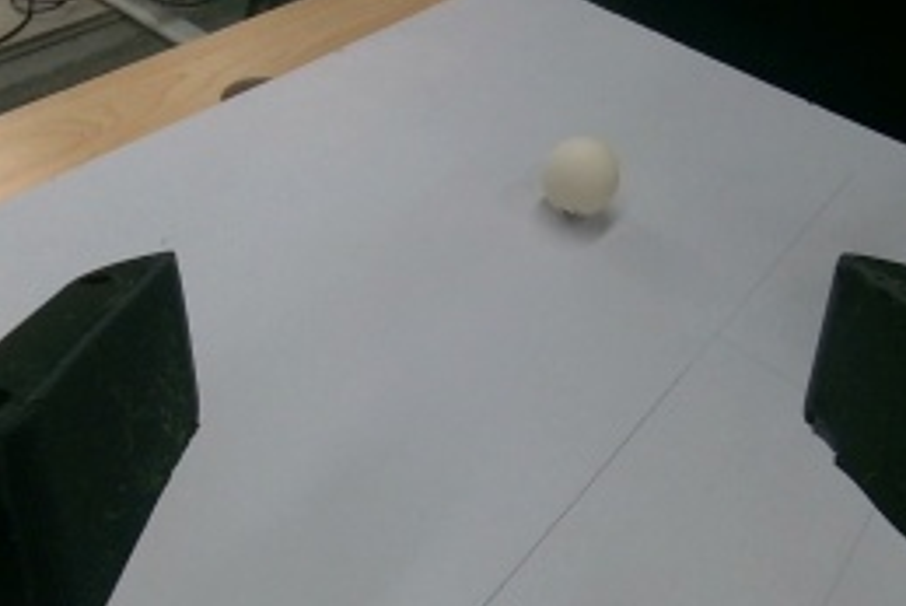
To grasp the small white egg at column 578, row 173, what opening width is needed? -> 4 cm
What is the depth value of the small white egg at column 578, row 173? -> 38 cm
